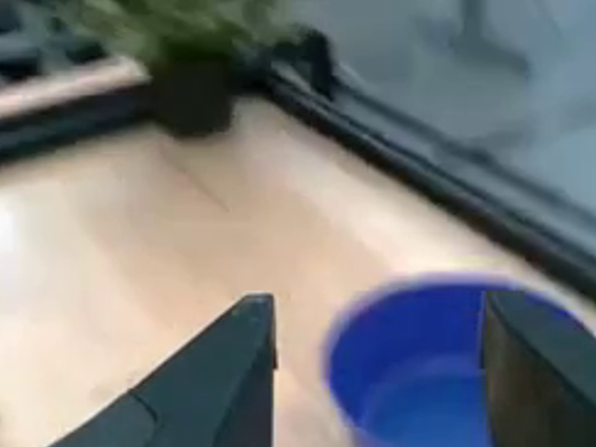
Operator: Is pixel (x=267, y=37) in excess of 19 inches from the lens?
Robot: Yes.
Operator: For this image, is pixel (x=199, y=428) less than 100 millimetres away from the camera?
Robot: Yes.
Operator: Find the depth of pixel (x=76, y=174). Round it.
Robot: 65 centimetres.
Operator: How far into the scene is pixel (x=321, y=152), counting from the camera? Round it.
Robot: 64 centimetres.
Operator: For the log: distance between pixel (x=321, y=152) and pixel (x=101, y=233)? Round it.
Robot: 19 centimetres.
